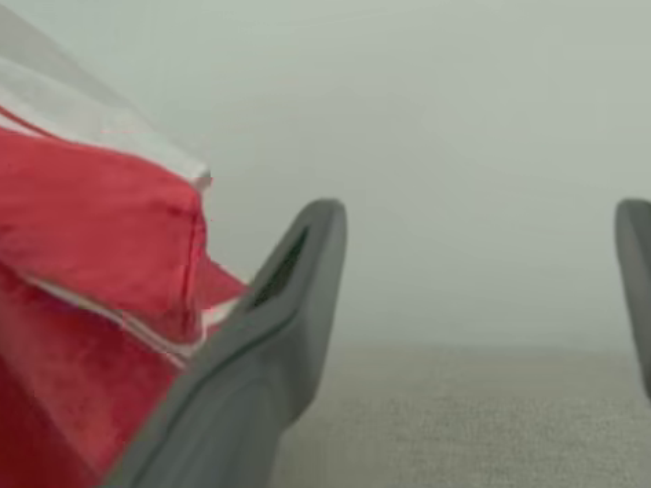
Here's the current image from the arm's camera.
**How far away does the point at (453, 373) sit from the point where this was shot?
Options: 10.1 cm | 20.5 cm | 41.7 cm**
41.7 cm

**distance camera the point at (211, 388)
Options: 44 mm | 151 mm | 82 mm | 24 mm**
82 mm

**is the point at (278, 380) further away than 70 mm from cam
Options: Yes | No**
Yes

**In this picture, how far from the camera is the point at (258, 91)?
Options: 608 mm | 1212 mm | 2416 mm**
608 mm

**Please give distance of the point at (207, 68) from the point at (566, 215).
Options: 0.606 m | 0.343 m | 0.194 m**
0.343 m

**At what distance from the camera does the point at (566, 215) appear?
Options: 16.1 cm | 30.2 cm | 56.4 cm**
56.4 cm

